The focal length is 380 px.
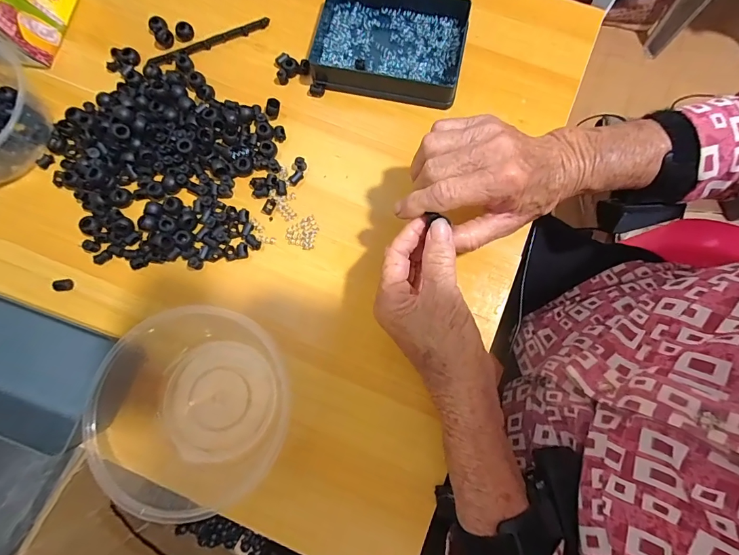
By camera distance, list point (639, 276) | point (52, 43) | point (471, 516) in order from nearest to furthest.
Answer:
point (471, 516) → point (639, 276) → point (52, 43)

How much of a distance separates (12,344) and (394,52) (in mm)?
459

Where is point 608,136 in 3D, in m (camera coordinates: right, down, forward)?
(0.187, -0.110, 0.281)

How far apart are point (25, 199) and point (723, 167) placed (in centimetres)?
61.3

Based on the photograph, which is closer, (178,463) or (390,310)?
(390,310)

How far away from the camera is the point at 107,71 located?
406mm

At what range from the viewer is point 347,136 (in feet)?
1.245

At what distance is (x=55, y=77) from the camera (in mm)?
412

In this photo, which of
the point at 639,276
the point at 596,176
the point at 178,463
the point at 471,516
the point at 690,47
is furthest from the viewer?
the point at 690,47

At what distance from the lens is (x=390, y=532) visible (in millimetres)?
306

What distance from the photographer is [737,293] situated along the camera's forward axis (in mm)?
230

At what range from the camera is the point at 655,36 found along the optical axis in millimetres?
882

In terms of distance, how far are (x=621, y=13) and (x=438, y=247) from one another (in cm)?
108.8

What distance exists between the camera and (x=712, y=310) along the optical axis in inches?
9.18

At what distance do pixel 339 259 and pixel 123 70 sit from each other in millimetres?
310

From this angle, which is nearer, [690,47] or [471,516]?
[471,516]

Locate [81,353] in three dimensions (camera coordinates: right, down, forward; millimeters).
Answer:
(-268, 70, 372)

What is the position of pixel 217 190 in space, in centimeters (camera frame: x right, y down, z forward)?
(-14.4, -8.4, 36.7)

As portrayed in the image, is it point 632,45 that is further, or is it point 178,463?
point 632,45

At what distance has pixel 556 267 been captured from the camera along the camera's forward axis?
40.7 centimetres

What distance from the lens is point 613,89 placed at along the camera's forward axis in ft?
3.231

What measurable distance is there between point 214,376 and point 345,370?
0.114 m

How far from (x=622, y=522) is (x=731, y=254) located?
0.294m
